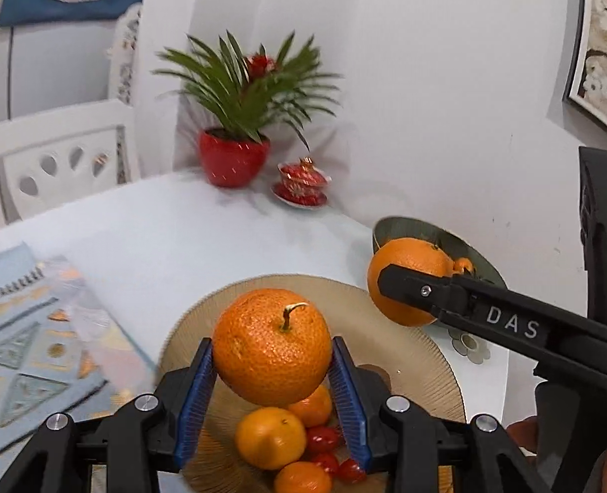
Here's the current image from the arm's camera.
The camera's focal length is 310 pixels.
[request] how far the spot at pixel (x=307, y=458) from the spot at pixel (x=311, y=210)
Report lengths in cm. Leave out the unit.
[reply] 50.4
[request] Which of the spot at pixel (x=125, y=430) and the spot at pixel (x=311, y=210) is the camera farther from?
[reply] spot at pixel (x=311, y=210)
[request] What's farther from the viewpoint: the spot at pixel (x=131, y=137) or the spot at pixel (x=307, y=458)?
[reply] spot at pixel (x=131, y=137)
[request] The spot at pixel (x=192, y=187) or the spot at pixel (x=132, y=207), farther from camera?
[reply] spot at pixel (x=192, y=187)
